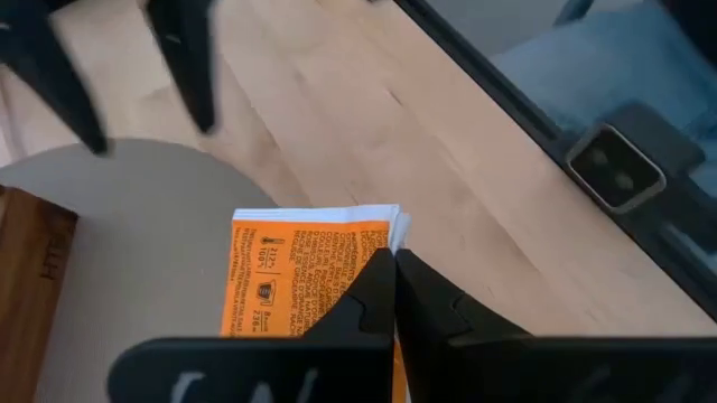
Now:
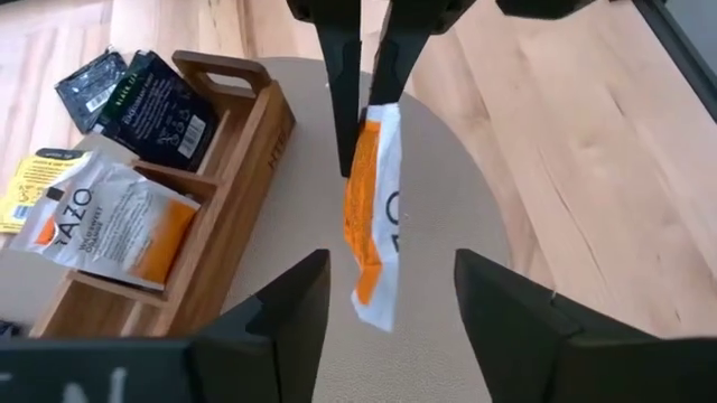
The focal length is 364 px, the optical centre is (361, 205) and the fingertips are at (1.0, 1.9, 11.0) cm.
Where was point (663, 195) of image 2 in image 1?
[452, 172]
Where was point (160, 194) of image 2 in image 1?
out of view
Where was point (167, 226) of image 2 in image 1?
out of view
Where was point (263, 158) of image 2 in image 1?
[28, 273]
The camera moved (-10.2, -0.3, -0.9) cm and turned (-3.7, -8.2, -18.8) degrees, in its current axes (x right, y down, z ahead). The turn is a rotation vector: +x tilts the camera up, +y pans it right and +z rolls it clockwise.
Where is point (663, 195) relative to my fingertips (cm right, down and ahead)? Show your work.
Same point in image 1: (452, 172)
Lens distortion: small
With the camera's turn undone = (452, 172) rotated by (3.7, 8.2, 18.8) degrees = (520, 188)
Disparity in x = 520 - 663 = -143 px
Pixels from centre = 520 - 361 = 159 px
Depth = (focal length * move right - pixels from centre * move ahead) / disparity = (364 * (-10.2) - 159 * (-0.9)) / (-143) = (-3712.8 - (-143.1)) / (-143) = -3569.7 / (-143) = 25.0 cm
Right of the camera: about 21.1 cm
Down from the camera: about -0.7 cm
From the fingertips = (right, down, depth) - fingertips = (21.1, -0.7, 25.0) - (1.0, 1.9, 11.0) = (20.1, -2.6, 14.0) cm
If I closed now, would that point be between the fingertips? no
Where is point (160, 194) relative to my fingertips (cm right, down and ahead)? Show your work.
Same point in image 1: out of view, so can't triangulate
Depth by eye: about 23.5 cm
Right of the camera = (x - centre x) * depth / focal length = (160 - 361) * 23.5 / 364 = -13.0 cm
Down from the camera = (y - centre y) * depth / focal length = (194 - 205) * 23.5 / 364 = -0.7 cm
From the fingertips = (right, down, depth) - fingertips = (-13.0, -0.7, 23.5) - (1.0, 1.9, 11.0) = (-14.0, -2.6, 12.5) cm
If I closed now, would that point be between the fingertips? no
